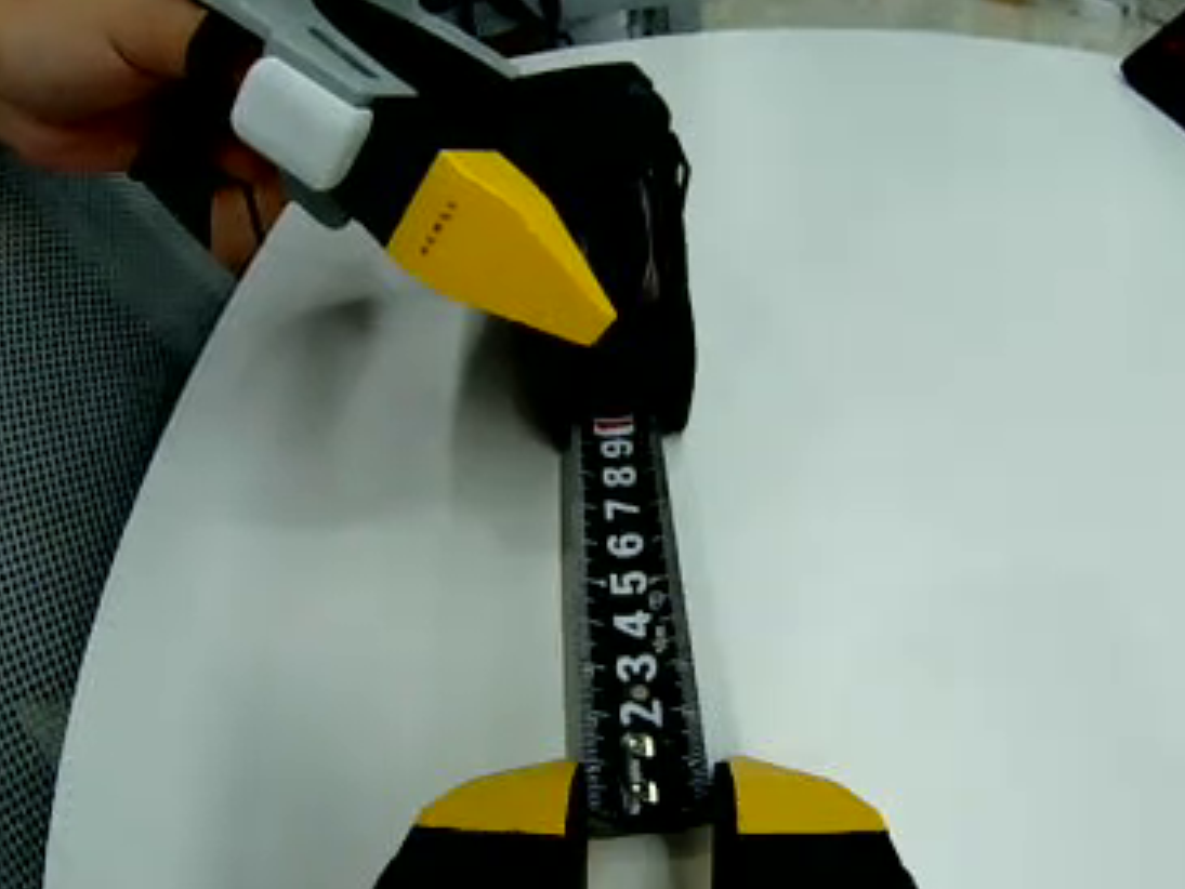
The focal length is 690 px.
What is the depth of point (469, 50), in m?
0.193
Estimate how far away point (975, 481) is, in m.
0.170
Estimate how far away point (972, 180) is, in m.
0.277
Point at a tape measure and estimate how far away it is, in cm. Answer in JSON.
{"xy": [637, 747], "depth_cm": 11.2}
